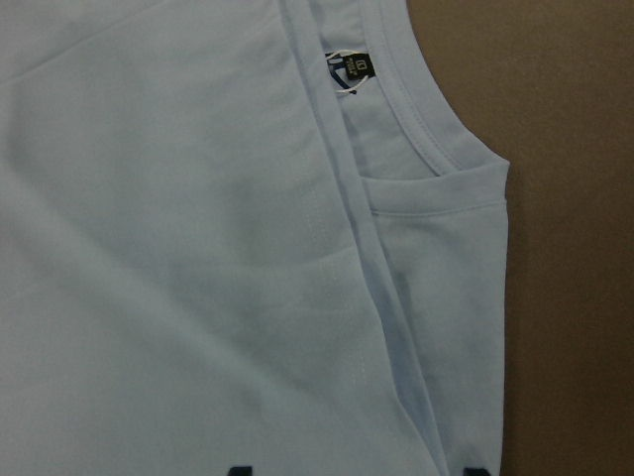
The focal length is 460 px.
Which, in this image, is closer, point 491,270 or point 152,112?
point 491,270

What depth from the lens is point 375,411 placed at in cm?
19.9

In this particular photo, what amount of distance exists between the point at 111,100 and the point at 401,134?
0.653ft

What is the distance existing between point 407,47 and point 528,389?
0.586 feet

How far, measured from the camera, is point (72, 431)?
243 millimetres

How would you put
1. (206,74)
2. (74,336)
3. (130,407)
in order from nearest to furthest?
(130,407)
(74,336)
(206,74)

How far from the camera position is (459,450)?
0.605 ft

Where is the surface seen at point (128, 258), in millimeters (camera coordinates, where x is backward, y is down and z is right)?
(-264, 13, -110)

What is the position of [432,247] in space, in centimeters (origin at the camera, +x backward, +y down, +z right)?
(-21.1, 0.5, 5.3)

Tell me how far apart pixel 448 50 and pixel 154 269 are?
198 millimetres

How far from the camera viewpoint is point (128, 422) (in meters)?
0.23

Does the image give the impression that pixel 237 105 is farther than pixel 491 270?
Yes

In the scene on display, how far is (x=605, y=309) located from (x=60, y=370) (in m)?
0.27

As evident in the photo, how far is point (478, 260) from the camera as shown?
203mm

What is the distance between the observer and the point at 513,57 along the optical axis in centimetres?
22.6

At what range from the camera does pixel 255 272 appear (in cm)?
23.6

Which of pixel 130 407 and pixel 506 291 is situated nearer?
pixel 506 291

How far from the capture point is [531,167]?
20.8 cm

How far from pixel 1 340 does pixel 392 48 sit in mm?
287

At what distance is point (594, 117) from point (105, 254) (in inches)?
10.48

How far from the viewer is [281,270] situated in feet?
0.76

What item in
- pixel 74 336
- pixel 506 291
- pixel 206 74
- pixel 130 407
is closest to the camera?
pixel 506 291

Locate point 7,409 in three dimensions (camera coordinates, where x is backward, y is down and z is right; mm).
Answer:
(-261, 99, -178)
